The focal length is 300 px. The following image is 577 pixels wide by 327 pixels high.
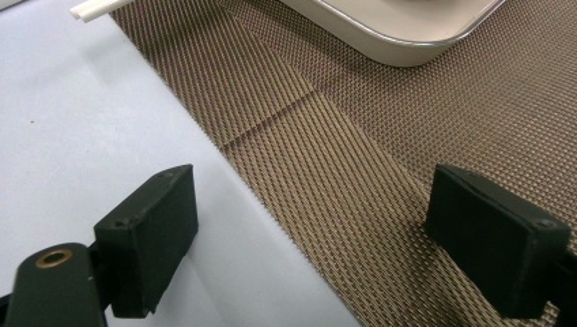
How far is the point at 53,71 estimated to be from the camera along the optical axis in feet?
0.44

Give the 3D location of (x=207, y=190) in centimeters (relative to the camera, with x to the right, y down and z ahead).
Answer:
(-2.9, 1.0, 10.8)

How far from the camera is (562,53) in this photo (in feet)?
0.47

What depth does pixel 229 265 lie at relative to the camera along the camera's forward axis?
9.6 cm

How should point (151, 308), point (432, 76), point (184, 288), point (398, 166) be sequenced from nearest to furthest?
point (151, 308), point (184, 288), point (398, 166), point (432, 76)

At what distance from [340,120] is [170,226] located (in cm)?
7.8

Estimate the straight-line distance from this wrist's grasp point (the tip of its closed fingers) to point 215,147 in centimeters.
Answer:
3.9

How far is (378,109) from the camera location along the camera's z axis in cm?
12.5

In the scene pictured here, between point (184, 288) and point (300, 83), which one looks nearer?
point (184, 288)

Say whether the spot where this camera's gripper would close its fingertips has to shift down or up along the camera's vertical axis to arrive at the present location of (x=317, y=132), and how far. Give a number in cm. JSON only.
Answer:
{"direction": "up", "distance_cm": 1.9}

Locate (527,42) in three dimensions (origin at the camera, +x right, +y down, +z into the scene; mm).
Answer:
(119, -60, 146)

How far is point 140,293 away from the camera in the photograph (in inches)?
2.42

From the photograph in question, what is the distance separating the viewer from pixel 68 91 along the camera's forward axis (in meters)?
0.13

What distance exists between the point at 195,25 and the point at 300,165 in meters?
0.10

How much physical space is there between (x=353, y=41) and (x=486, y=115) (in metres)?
0.07

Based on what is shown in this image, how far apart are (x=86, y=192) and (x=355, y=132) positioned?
0.10 meters

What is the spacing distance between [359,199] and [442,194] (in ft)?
0.10

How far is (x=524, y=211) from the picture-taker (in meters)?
0.06

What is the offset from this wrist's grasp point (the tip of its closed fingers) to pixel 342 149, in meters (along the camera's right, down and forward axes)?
(0.012, -0.012, 0.004)

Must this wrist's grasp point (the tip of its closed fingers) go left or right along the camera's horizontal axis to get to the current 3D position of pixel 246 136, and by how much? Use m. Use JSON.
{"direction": "left", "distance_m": 0.025}

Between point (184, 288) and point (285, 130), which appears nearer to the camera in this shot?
point (184, 288)

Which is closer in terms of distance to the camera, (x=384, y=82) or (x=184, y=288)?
(x=184, y=288)

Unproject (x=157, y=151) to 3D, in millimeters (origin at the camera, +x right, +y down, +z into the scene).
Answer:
(-51, -4, 115)

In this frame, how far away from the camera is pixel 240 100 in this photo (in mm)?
127

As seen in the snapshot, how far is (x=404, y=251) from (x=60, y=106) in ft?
0.49

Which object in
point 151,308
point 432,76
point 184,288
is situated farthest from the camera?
point 432,76

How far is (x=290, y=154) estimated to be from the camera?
0.377 feet
